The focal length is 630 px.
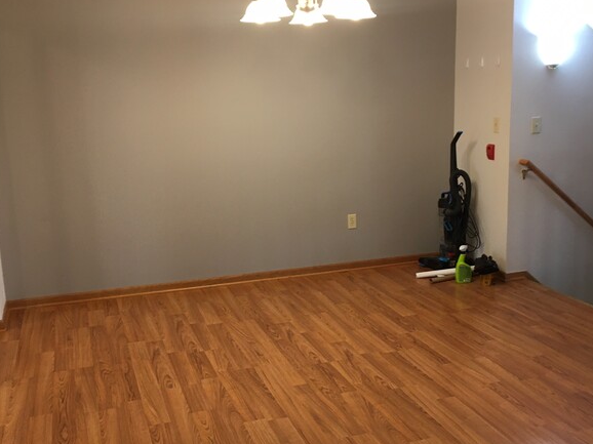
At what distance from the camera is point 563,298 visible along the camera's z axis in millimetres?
4378

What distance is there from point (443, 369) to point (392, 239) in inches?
81.3

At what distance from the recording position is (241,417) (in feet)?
9.52

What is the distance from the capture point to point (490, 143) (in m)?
4.82

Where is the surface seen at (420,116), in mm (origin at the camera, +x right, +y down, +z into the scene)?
(1009, -863, 5186)

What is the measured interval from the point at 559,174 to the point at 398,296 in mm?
1558

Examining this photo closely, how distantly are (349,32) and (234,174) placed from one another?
1.41 m

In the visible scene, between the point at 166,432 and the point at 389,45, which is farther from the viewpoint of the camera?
the point at 389,45

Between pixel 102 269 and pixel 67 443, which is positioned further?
pixel 102 269

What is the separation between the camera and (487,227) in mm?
4984

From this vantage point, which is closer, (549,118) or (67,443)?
(67,443)

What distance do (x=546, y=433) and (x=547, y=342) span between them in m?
1.04

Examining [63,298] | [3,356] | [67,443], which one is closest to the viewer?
[67,443]

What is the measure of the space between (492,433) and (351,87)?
9.85 feet

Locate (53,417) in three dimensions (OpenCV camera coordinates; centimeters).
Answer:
(-113, 91, 294)

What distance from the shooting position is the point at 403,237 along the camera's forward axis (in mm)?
5336

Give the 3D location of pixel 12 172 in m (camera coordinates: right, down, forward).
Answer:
(-1.94, -0.34, 4.35)

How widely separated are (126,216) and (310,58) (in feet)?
5.94

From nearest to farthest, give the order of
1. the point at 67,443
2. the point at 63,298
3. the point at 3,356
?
the point at 67,443
the point at 3,356
the point at 63,298

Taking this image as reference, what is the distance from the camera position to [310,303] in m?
4.46

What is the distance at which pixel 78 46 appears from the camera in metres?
4.33

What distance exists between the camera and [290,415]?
2.91 metres

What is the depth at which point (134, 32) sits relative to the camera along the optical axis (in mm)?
4417
